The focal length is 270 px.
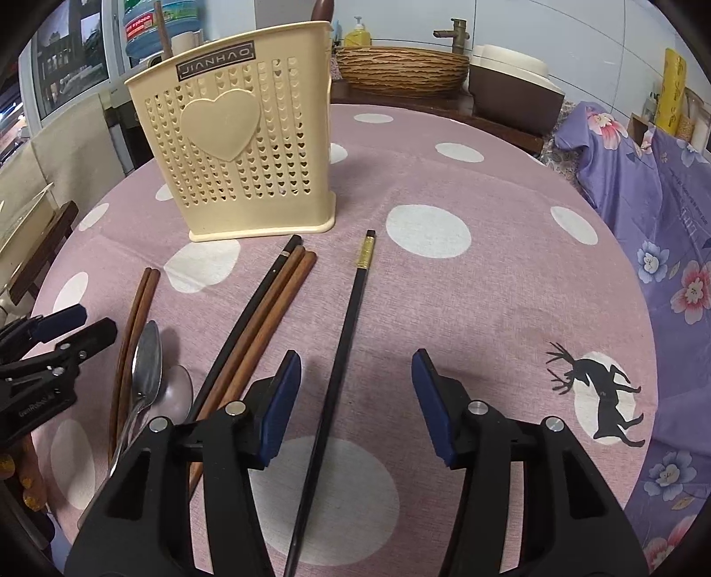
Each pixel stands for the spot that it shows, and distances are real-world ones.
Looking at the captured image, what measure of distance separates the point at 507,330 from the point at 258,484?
0.164 metres

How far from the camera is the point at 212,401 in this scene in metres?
0.120

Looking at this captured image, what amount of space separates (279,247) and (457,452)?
0.178 m

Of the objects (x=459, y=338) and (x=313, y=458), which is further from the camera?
(x=459, y=338)

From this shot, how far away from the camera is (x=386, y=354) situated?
14.4 cm

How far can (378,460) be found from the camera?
4.25 inches

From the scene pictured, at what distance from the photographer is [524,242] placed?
0.205 metres

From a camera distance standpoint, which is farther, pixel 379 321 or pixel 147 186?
pixel 147 186

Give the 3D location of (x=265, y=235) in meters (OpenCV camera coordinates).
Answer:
(-0.072, -0.041, 0.207)

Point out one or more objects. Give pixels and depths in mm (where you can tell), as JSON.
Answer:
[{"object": "cream utensil holder", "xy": [240, 147], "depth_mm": 149}, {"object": "black gold-banded chopstick", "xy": [351, 320], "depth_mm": 157}, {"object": "clear spoon", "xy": [176, 393]}, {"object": "woven basket", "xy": [400, 67], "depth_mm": 482}, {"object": "metal spoon", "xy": [147, 360], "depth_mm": 121}, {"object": "purple floral cloth", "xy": [658, 213]}]

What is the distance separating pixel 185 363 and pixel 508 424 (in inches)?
6.53

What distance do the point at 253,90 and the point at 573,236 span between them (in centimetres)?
30.7

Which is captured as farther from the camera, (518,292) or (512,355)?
(518,292)

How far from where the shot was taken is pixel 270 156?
15.9cm

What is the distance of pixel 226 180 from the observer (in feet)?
0.558

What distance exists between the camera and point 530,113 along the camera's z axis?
1.327 ft

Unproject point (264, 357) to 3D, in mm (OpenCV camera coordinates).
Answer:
(-51, 40, 143)

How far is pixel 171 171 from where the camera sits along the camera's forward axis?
6.14 inches
